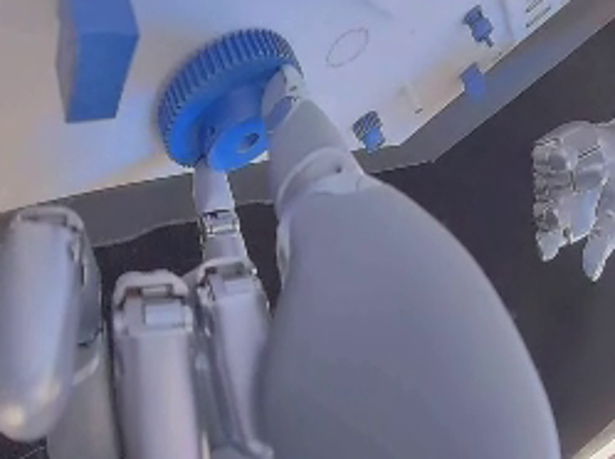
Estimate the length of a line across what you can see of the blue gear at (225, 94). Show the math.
Physical size ~ 5.0 cm
Edges: (195, 164), (253, 31)
Apparent size = sqrt((253 - 195)**2 + (164 - 31)**2) = 145 px
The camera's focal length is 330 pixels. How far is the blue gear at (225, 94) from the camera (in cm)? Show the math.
Depth = focal length * physical size / apparent size = 330 * 5.0 / 145 = 11.4 cm
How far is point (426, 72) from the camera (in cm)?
22.9
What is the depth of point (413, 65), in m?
0.21
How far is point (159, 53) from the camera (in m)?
0.09
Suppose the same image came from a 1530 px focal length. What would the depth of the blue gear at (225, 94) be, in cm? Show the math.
Depth = focal length * physical size / apparent size = 1530 * 5.0 / 145 = 52.8 cm
